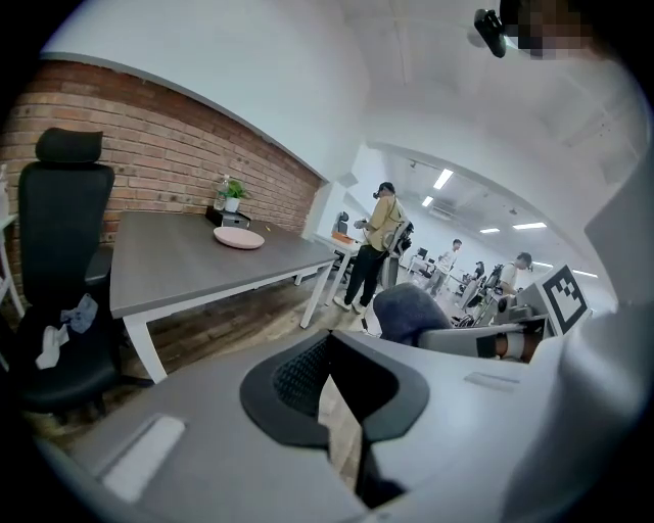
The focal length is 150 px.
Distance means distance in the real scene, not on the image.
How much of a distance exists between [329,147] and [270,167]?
0.746m

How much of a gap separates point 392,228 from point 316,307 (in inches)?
50.12

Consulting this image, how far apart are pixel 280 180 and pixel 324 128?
0.703 meters

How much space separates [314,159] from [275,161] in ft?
1.356

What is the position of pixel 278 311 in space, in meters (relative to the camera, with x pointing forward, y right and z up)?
(1.432, -0.486, -0.536)

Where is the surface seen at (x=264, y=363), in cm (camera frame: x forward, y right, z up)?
(6.0, -3.0, -5.0)

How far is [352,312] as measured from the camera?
187.1 centimetres

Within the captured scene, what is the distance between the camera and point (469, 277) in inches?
167.10

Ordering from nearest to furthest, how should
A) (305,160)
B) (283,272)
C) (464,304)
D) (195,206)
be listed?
(283,272) < (195,206) < (305,160) < (464,304)

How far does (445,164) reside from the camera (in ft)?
4.546

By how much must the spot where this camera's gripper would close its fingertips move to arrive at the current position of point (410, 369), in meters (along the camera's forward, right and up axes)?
(-0.057, 0.027, 0.005)

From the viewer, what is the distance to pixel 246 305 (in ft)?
4.296

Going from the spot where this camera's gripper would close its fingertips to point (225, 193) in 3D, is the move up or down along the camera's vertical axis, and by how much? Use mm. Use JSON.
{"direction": "up", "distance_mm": 457}

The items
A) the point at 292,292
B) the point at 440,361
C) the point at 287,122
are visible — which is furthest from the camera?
the point at 292,292

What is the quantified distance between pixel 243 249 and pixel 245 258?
0.094 meters

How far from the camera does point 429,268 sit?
502.4 centimetres

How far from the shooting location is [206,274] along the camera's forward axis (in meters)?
0.383

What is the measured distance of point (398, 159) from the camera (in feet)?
11.004

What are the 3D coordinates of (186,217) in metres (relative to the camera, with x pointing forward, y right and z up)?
(0.714, -0.843, 0.237)

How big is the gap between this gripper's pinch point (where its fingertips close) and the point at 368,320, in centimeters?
185.4

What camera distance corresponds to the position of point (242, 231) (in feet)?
2.581

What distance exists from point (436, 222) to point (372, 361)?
654.6 cm

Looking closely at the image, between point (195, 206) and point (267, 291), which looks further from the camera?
point (267, 291)

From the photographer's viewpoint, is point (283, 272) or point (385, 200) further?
point (385, 200)

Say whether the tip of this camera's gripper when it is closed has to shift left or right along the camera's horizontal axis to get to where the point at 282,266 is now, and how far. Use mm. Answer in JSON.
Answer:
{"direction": "left", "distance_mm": 205}

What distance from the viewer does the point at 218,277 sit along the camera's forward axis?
15.59 inches

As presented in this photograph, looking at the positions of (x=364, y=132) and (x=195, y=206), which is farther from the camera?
(x=364, y=132)
